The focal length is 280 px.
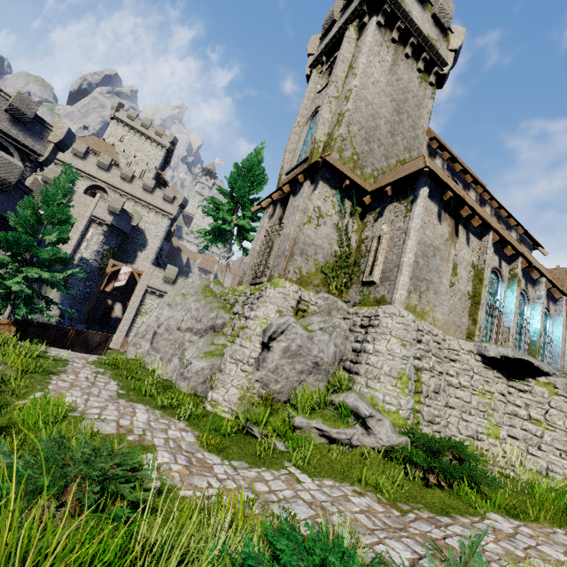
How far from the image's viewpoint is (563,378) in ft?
34.1

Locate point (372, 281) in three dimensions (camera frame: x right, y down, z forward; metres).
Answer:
(3.68, -0.09, 11.72)

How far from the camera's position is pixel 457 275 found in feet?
41.2

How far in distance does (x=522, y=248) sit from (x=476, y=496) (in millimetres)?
17711

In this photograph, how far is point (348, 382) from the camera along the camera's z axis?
934cm

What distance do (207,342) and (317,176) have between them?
29.3ft

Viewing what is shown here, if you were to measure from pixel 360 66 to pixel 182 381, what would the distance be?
1727cm

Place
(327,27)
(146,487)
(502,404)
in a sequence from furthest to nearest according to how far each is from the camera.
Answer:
(327,27) > (502,404) > (146,487)

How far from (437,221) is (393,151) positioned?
5.79 meters

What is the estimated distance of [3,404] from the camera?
590 centimetres

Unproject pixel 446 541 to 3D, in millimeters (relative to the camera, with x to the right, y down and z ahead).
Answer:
(2444, 3882, 4262)

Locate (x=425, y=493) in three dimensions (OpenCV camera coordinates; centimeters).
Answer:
(296, 438, 590)

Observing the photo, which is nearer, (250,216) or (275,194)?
(275,194)

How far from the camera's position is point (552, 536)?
494 centimetres

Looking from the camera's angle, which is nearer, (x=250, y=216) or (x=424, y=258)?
(x=424, y=258)

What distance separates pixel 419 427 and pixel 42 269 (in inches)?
782

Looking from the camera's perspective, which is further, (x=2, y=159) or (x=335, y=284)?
(x=2, y=159)

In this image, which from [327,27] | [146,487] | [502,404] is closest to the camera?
[146,487]

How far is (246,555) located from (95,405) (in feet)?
17.8

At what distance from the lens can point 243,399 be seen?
349 inches

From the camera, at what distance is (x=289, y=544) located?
286cm

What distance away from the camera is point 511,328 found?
13867 millimetres

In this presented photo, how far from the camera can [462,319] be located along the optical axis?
12570mm
